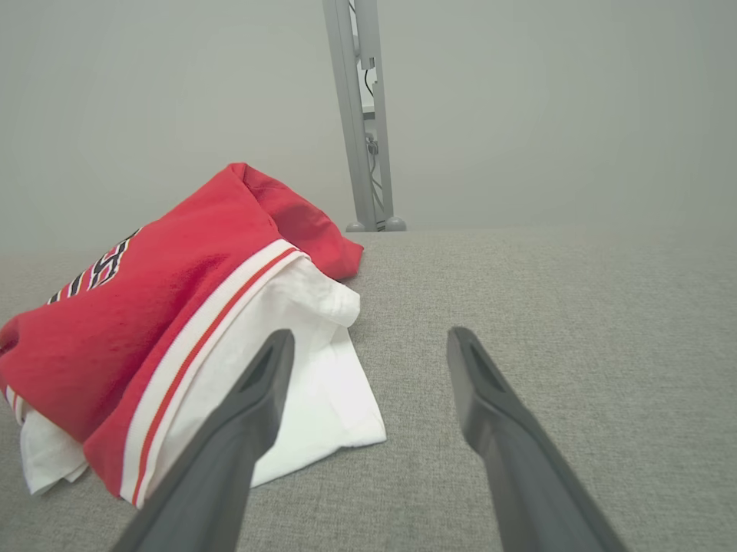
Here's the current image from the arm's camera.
how far past the spot at (19, 264) is the spot at (365, 44), depth-wise
(in cm) Leave out the unit. 13.8
how far past the spot at (130, 437) is the spot at (574, 274), depth-wise
(in cm) Leave out the unit. 13.1
how far past the spot at (269, 306) is the spot at (710, 305), depth-wise
(in cm) Leave out the unit. 5.0
Depth to the spot at (340, 487), please. (in cm) Leave out the unit. 16.5
In three-dimensional space, how far apart are the spot at (340, 487) and the spot at (130, 437) in cm? Leave out the unit. 9.7
how far apart the spot at (574, 274) and the spot at (710, 305)
(in cm) Leave out the unit. 8.6
